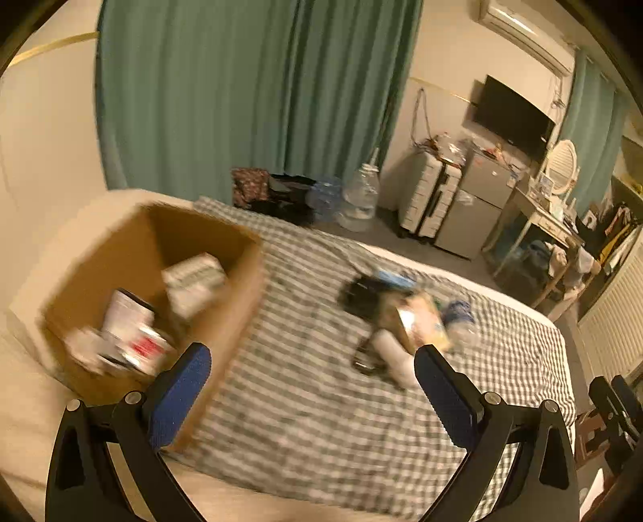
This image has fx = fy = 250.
Measure how far the spot at pixel (345, 260) and the spot at pixel (228, 412) are from each other.
A) 0.054 m B) 0.334 m C) 0.099 m D) 0.182 m
B)
What is the true 3D distance from the spot at pixel (370, 348) to the spot at pixel (492, 326)?
A) 0.292 m B) 0.133 m
A)
Ranking the spot at pixel (370, 348) and the spot at pixel (512, 240) by distance from the camera, which comes out farther?
A) the spot at pixel (370, 348) B) the spot at pixel (512, 240)
B)
